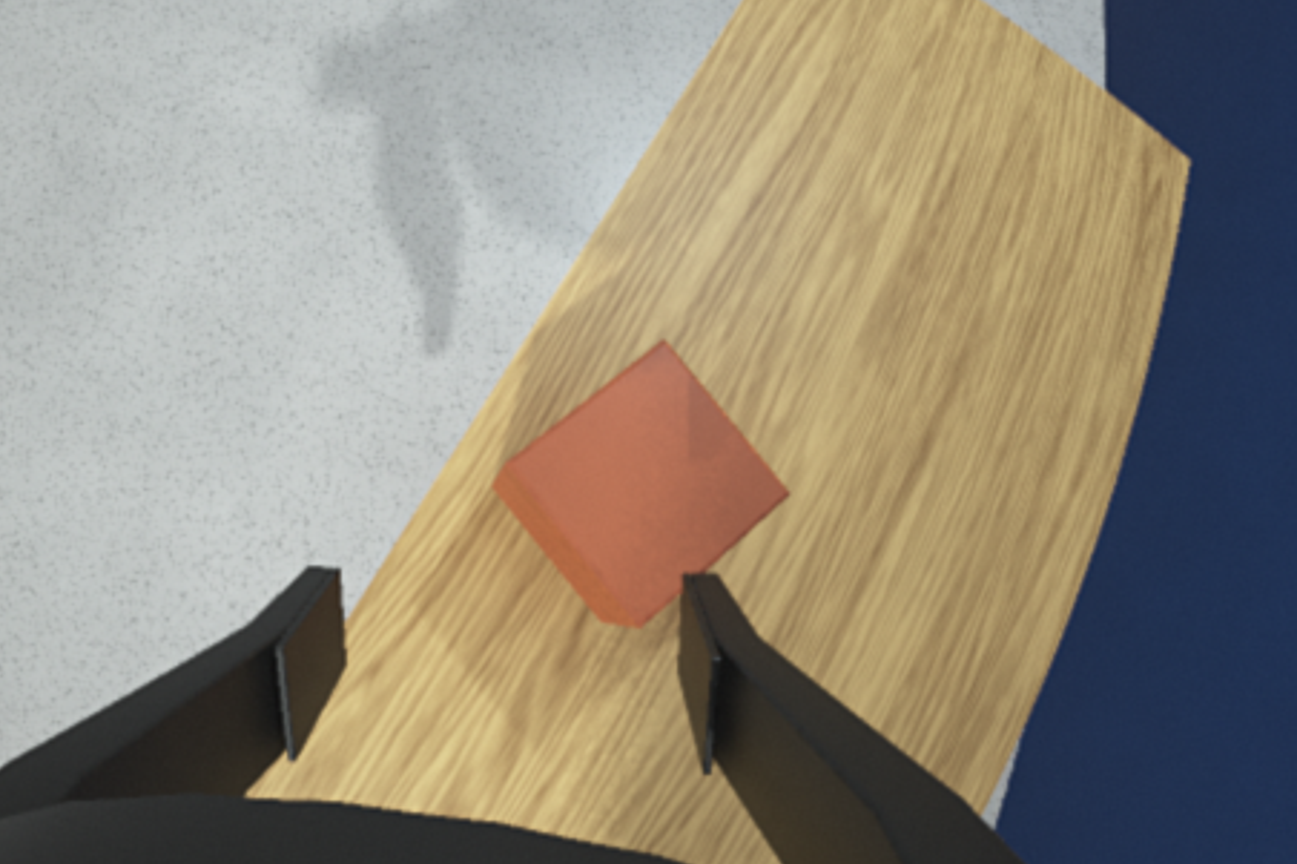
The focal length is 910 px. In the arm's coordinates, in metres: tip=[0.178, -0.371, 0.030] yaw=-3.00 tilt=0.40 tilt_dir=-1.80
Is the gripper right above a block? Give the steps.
Block: at (638, 489)
Going straight down, the gripper lands at: (478, 612)
Gap right in the image ≈ 0.035 m
Gap up in the image ≈ 0.030 m
Image right, in the arm's axes = (cos(yaw), sin(yaw)) = (cos(-3.00), sin(-3.00)) = (-0.990, -0.141)
Image up, in the arm's axes = (-sin(yaw), cos(yaw)) = (0.141, -0.990)
Move = gap right × image right + gap up × image up = 0.035 × (-0.990, -0.141) + 0.030 × (0.141, -0.990) = (-0.030, -0.035) m
Goal = tip + move = (0.178, -0.371) + (-0.030, -0.035) = (0.148, -0.406) m
Distance to move = √((-0.030)² + (-0.035)²) = 0.046 m
Lined up (within 0.02 m)? 0.046 ≥ 0.02, so no
